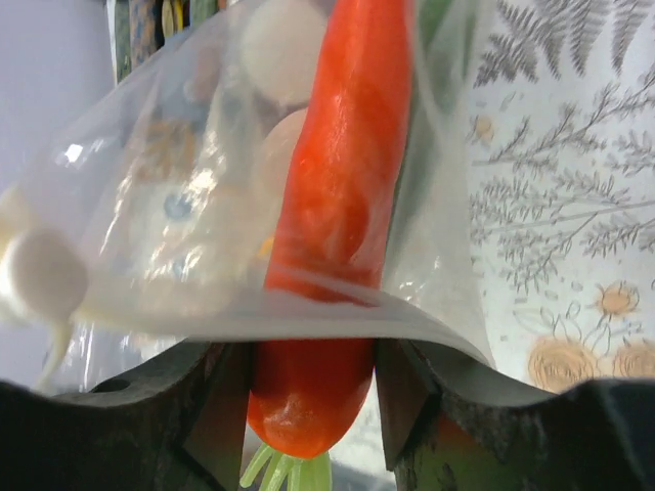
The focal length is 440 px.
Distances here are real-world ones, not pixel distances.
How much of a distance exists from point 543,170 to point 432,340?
0.21 meters

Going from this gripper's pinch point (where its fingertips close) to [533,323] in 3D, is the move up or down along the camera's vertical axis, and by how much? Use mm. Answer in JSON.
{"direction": "down", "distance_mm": 30}

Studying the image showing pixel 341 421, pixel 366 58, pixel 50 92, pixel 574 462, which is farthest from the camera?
pixel 50 92

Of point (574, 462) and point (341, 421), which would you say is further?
point (341, 421)

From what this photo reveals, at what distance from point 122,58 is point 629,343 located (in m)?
0.61

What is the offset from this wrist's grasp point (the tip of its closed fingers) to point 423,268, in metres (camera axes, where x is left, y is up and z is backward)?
(-0.072, 0.004, -0.165)

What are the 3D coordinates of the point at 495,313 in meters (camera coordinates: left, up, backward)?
(-0.113, -0.046, -0.299)

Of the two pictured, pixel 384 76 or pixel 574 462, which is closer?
pixel 574 462

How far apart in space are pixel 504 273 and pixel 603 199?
7.2 cm

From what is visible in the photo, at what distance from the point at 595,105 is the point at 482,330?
6.07 inches

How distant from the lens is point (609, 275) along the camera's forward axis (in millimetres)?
253

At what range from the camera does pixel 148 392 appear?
2.65 inches

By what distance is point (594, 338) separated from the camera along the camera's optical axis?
10.23 inches

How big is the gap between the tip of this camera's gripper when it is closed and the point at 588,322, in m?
0.20

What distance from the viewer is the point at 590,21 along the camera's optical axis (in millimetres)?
252

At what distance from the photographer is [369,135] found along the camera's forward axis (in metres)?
0.11

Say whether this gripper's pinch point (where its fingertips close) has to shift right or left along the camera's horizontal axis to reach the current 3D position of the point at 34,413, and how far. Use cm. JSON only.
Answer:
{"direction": "left", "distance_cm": 2.3}

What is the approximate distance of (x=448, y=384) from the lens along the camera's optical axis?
2.92 inches

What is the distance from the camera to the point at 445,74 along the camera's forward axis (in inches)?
11.83

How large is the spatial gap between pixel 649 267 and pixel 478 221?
99 millimetres

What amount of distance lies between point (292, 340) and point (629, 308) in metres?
0.22

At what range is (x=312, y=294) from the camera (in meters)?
0.12

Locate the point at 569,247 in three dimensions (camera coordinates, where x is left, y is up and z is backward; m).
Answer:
(-0.144, -0.001, -0.266)

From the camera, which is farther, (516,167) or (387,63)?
(516,167)

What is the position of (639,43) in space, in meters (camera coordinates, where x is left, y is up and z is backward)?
(-0.165, 0.107, -0.238)

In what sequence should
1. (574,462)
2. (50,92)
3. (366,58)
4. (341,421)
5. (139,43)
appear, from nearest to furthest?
(574,462), (366,58), (341,421), (139,43), (50,92)

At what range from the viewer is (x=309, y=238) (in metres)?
0.11
